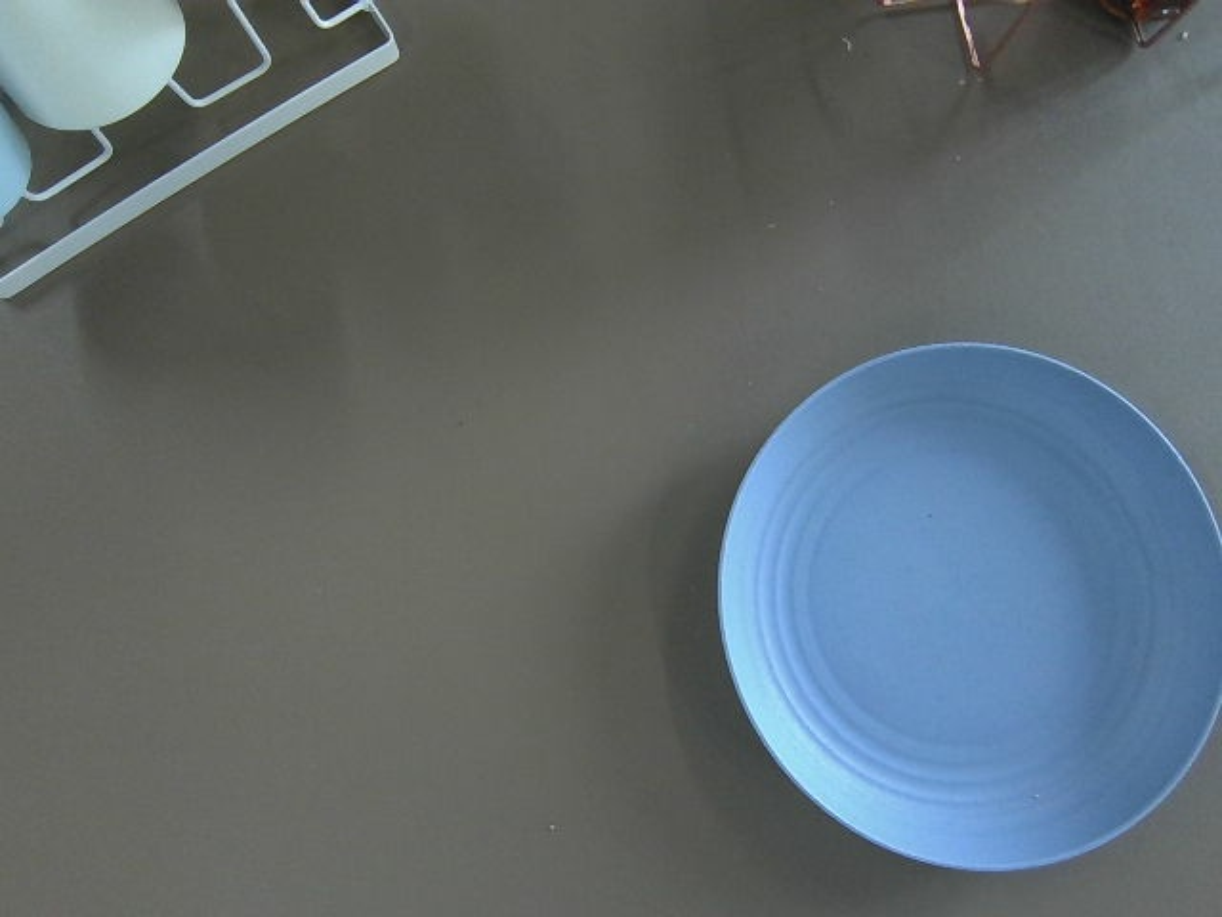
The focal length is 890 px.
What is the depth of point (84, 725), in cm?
39.7
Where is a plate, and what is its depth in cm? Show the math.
Location: (976, 602)
Edge pixels: (969, 342), (969, 870)
Size in the image = 870 - 342 = 528 px
Real size: about 22.7 cm
Depth = focal length * real size / size in the image = 890 * 22.7 / 528 = 38.3 cm
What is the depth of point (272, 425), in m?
0.420
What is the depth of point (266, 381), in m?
0.423
